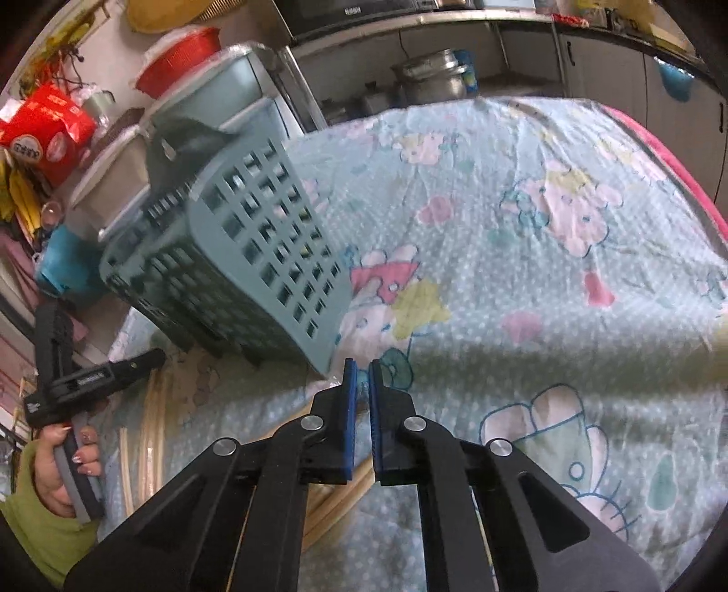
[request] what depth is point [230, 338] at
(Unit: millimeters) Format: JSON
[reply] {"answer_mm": 160}
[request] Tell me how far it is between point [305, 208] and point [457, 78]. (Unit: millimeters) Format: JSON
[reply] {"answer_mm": 860}
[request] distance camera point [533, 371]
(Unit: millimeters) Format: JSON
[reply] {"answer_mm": 107}
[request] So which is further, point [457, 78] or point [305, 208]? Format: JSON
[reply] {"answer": "point [457, 78]"}
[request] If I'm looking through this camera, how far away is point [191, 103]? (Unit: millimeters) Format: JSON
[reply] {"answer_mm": 458}
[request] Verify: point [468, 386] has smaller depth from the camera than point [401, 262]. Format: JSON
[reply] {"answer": true}
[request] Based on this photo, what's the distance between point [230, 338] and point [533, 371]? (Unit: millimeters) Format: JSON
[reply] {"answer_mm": 168}
